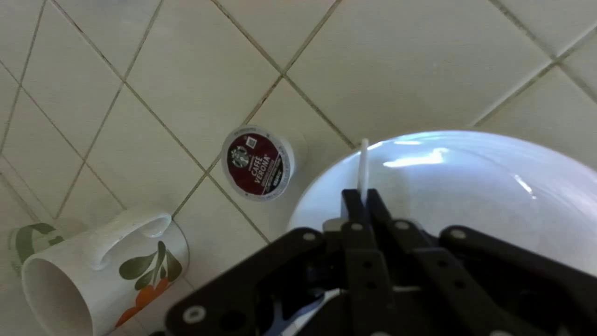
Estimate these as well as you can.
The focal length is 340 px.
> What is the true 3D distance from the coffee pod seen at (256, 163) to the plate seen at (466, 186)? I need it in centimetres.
13.0
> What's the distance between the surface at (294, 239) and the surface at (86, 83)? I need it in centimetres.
31.3
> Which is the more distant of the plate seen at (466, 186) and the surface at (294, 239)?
plate seen at (466, 186)
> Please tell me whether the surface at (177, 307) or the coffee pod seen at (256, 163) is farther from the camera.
coffee pod seen at (256, 163)
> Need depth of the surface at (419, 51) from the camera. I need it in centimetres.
20.3
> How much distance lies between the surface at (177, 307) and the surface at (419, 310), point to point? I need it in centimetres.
6.3
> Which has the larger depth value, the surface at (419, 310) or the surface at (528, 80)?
surface at (528, 80)
